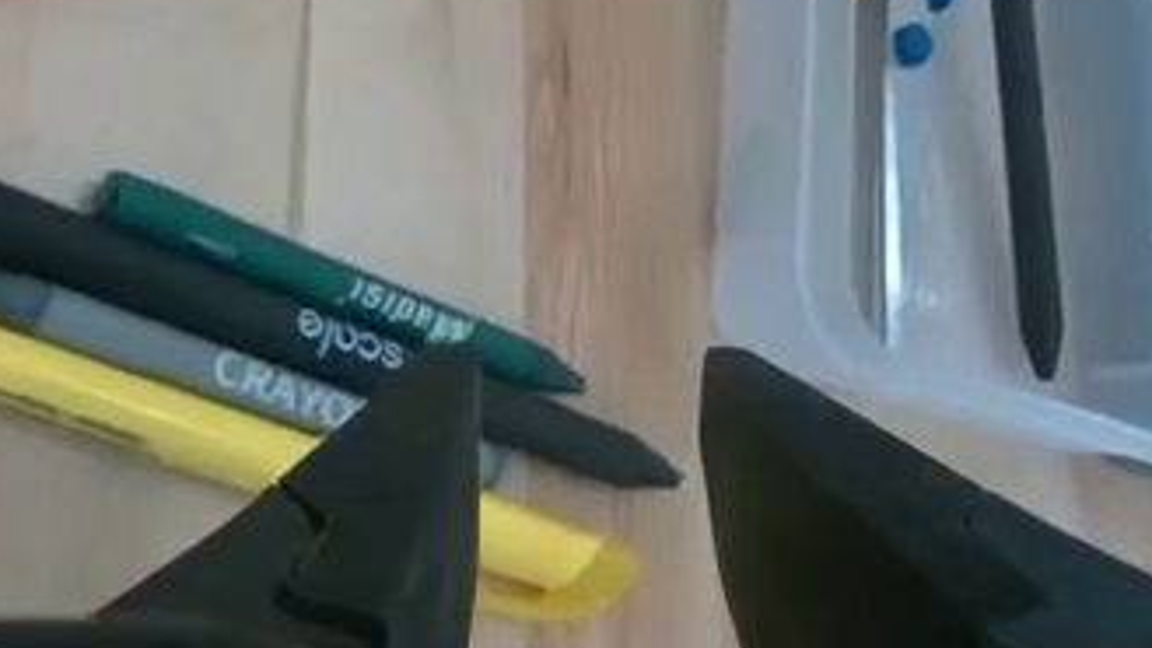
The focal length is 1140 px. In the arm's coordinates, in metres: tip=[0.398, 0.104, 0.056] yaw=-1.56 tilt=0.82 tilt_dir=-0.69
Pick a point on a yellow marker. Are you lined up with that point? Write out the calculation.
Yellow marker: at (152, 425)
Where the gripper would land if it went straight down: (295, 413)
Error right in the picture ≈ -0.021 m
Error up in the picture ≈ -0.003 m
Picture right, in the arm's axes = (cos(yaw), sin(yaw)) = (cos(-1.56), sin(-1.56)) = (0.011, -1.000)
Picture up, in the arm's axes = (-sin(yaw), cos(yaw)) = (1.000, 0.011)
Move = error right × picture right + error up × picture up = -0.021 × (0.011, -1.000) + (-0.003) × (1.000, 0.011) = (-0.003, 0.021) m
Goal = tip + move = (0.398, 0.104) + (-0.003, 0.021) = (0.395, 0.125) m
Distance to move = √((-0.003)² + 0.021²) = 0.021 m
Lined up (within 0.02 m)? 0.021 ≥ 0.02, so no
